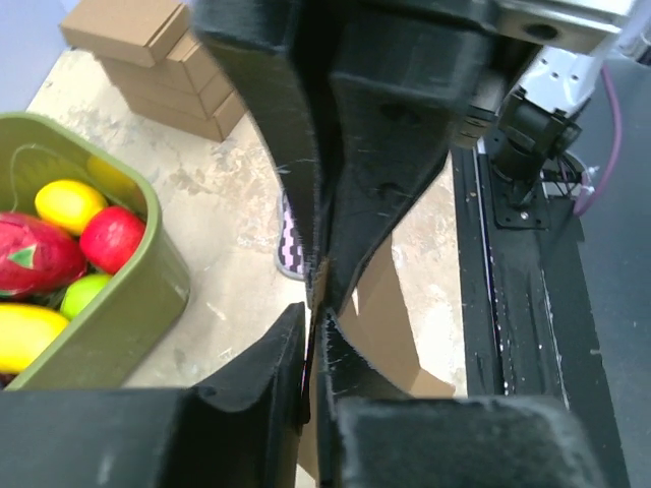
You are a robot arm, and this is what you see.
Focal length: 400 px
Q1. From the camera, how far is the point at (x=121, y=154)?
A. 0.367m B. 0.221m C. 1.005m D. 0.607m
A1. D

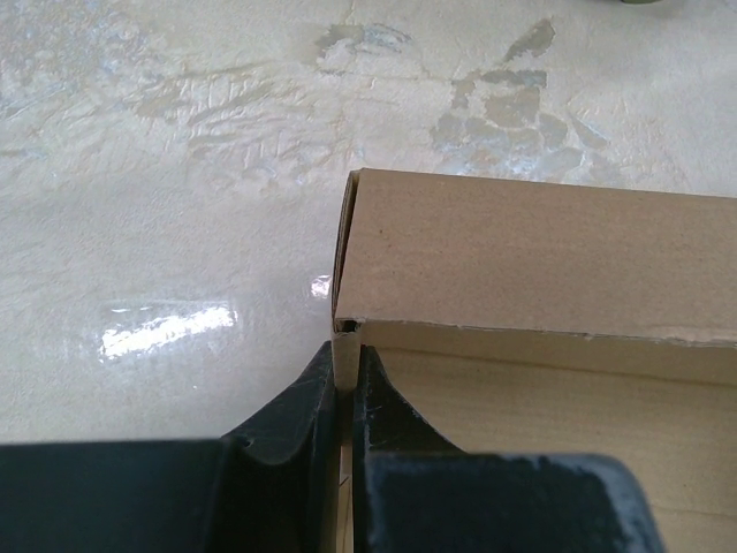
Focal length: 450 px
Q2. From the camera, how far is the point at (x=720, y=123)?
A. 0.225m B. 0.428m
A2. A

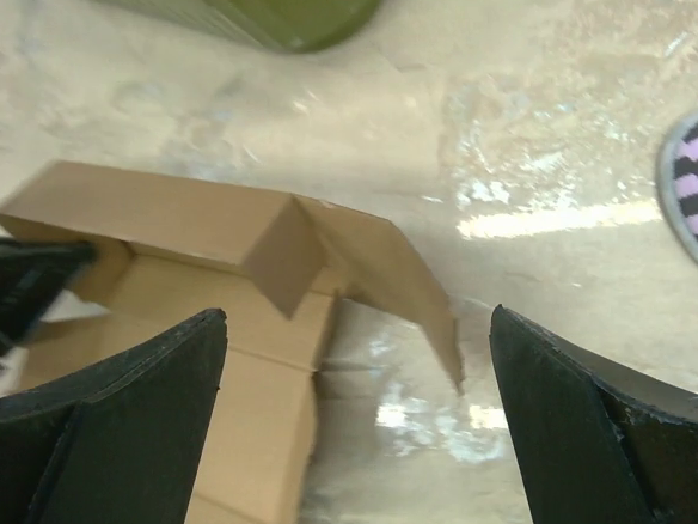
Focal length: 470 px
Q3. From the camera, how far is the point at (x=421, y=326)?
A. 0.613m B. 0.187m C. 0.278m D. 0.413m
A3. C

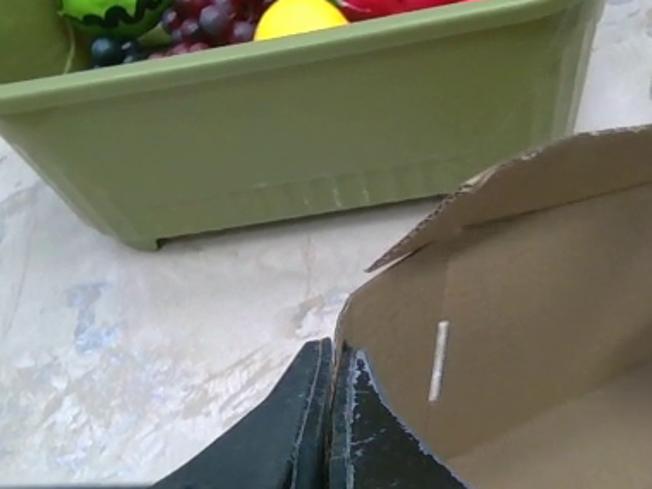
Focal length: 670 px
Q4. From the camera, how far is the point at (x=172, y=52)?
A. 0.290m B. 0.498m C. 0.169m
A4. B

